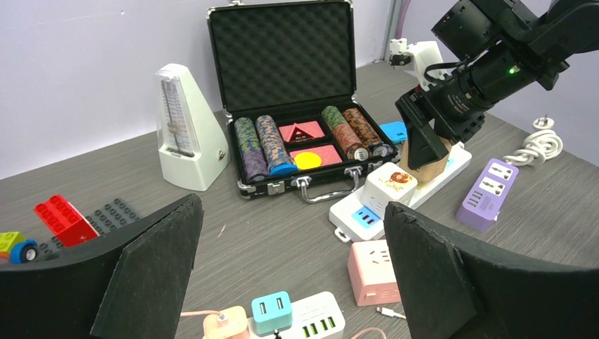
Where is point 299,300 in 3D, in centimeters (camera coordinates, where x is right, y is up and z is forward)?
(0.0, -17.0, 39.7)

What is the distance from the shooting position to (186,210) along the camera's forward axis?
0.127 meters

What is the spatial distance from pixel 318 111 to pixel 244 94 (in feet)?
0.542

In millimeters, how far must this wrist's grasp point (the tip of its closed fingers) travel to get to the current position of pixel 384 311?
303

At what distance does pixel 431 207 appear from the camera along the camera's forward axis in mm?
514

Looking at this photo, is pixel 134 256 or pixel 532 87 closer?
pixel 134 256

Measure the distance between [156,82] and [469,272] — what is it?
1.567ft

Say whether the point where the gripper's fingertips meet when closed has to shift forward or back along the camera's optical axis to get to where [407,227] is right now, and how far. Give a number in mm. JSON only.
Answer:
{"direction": "back", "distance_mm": 30}

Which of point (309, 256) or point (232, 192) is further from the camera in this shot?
point (232, 192)

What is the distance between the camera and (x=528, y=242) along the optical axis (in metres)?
0.463

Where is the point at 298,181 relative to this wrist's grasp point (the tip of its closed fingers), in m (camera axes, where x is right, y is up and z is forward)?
(0.001, 0.000, 0.360)

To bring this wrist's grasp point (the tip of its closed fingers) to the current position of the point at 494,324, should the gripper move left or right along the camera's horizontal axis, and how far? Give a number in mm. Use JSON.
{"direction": "right", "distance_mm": 47}

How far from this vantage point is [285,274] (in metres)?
0.424

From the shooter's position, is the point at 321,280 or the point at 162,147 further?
the point at 162,147

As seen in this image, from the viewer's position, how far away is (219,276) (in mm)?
421

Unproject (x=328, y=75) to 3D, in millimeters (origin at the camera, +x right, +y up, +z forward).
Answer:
(65, 211, 681)

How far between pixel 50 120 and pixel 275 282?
0.525 meters

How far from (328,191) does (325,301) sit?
0.213 meters

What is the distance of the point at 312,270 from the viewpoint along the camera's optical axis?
1.402 feet

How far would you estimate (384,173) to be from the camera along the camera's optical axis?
1.458ft

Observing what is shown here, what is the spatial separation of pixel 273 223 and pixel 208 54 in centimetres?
41.6

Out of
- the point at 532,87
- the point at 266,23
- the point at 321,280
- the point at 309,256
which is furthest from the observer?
the point at 532,87

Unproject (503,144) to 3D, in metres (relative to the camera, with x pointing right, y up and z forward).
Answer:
(0.436, 0.055, 0.645)

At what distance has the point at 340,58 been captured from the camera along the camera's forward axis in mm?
674

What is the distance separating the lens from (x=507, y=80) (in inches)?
12.89

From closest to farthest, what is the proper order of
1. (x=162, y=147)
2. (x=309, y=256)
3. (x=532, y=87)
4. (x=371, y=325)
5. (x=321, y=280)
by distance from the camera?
(x=371, y=325) < (x=321, y=280) < (x=309, y=256) < (x=162, y=147) < (x=532, y=87)

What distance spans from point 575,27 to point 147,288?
369 millimetres
